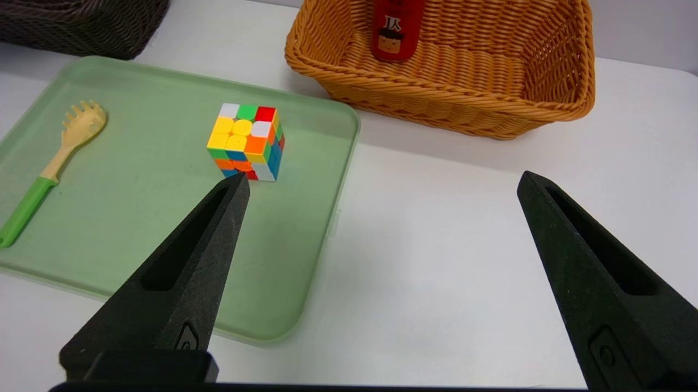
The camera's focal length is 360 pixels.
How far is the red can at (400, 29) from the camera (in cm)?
41.4
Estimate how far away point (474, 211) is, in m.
0.362
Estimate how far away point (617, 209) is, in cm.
36.3
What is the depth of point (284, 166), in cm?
38.5
